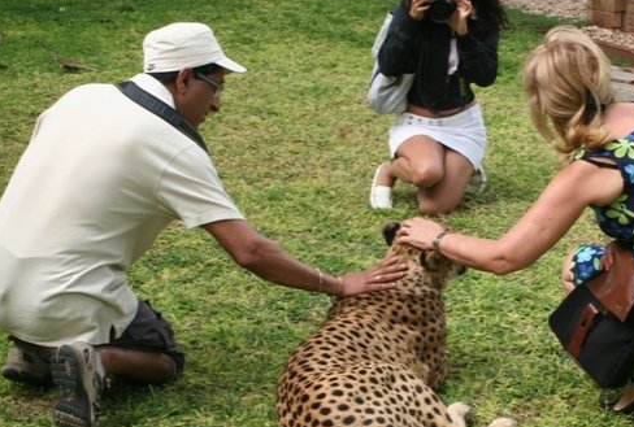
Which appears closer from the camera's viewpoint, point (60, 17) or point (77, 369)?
point (77, 369)

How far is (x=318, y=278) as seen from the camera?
4.26 meters

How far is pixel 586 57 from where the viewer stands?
3.98m

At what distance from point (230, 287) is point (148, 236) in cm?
128

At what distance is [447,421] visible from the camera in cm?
396

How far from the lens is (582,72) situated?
398 centimetres

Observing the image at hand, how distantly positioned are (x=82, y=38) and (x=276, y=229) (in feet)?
15.1

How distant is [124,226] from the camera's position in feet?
13.8

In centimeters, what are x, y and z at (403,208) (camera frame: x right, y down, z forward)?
(46, -3, 661)

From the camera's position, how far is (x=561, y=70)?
13.1ft

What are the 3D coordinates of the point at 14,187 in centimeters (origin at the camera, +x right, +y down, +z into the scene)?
(-103, -9, 423)

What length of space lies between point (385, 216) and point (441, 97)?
719mm

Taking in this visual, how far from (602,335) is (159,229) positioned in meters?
1.56

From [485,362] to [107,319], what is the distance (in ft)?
4.84

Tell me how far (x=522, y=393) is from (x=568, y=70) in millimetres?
1221

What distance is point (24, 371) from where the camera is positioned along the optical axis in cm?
445

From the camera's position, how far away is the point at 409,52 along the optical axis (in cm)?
646

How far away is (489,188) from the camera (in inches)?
274

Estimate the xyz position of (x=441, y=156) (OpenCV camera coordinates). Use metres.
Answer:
(0.65, -0.30, 6.47)

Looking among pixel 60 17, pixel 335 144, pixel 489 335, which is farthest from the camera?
pixel 60 17

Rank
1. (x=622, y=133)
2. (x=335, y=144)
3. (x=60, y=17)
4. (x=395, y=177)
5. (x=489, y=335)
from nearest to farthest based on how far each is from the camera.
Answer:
(x=622, y=133)
(x=489, y=335)
(x=395, y=177)
(x=335, y=144)
(x=60, y=17)

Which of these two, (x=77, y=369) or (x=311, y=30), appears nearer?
(x=77, y=369)

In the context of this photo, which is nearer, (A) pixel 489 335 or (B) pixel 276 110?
(A) pixel 489 335
